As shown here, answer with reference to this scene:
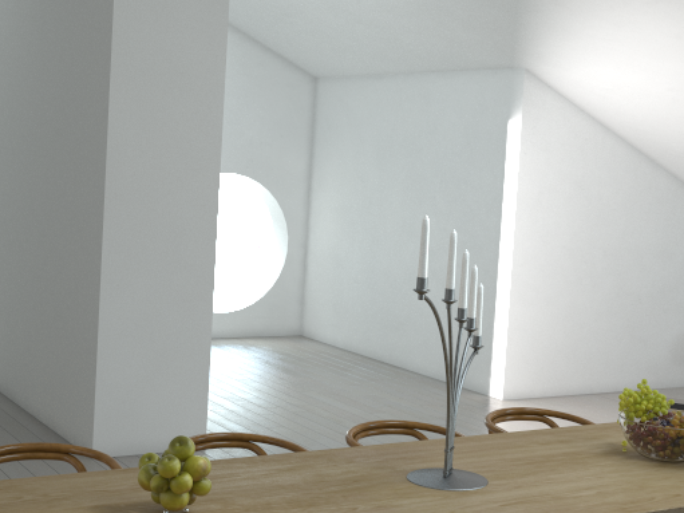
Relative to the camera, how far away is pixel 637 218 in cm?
988

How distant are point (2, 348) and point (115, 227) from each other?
2253mm

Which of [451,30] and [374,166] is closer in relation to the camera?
[451,30]

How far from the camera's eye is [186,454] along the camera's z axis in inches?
131

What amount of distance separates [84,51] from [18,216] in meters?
1.67

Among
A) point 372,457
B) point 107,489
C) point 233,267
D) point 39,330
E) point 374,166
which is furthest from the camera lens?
point 233,267

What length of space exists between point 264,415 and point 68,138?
234 cm

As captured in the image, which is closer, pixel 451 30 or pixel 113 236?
pixel 113 236

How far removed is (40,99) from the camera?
797 centimetres

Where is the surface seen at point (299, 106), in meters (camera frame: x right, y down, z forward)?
(-0.42, -1.50, 11.94)

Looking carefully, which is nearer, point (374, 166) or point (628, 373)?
point (628, 373)

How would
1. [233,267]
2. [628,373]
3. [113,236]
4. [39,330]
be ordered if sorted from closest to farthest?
[113,236] < [39,330] < [628,373] < [233,267]

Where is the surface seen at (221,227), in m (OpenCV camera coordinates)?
(-1.92, -0.47, 19.21)

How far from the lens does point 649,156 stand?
984cm

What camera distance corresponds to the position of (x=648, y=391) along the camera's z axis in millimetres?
4266

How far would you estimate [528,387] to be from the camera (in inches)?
372

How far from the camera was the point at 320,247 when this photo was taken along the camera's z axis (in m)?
11.9

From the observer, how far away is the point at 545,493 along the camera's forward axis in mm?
3719

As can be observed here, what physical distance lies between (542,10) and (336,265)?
14.2 ft

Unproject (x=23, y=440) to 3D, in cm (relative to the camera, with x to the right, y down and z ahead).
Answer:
(-192, 111, 735)

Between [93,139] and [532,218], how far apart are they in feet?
12.2

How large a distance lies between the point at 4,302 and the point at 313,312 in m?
3.96

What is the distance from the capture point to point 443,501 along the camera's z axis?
3581 millimetres
